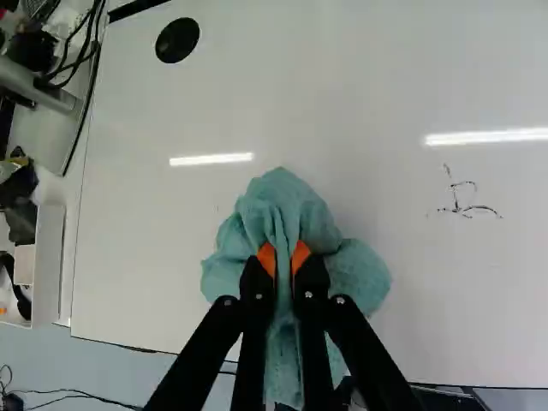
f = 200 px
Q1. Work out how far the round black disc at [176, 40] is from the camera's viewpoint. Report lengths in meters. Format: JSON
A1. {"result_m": 0.352}

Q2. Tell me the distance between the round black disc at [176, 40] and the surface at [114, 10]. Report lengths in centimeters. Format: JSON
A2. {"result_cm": 20.9}

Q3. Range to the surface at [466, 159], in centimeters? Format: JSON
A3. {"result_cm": 22.7}

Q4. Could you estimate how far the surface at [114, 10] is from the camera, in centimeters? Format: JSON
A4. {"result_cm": 40.4}

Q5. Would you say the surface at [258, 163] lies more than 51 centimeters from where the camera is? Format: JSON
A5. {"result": false}

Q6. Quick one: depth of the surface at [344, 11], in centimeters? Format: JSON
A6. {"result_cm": 28.4}

